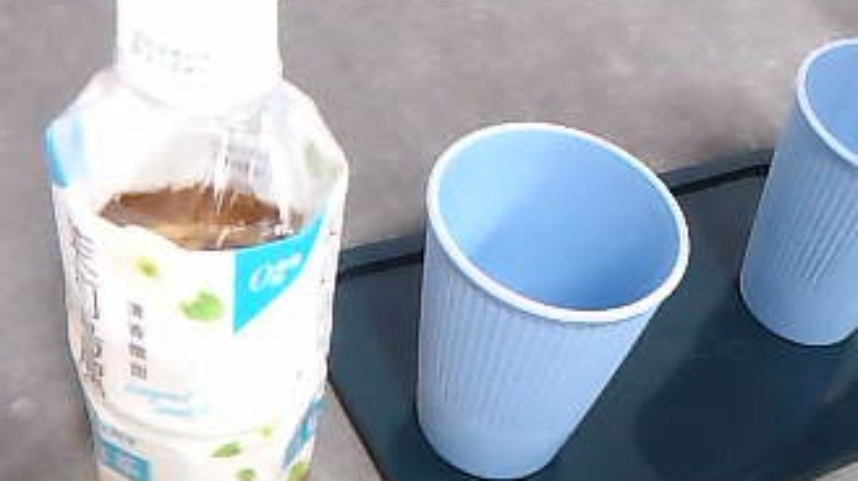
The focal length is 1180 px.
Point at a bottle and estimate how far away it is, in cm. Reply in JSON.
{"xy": [202, 173], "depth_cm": 25.0}
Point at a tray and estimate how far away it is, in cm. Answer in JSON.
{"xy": [718, 414], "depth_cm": 47.5}
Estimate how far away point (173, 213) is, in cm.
25.0
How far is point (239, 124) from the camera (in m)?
0.249
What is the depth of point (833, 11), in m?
0.680
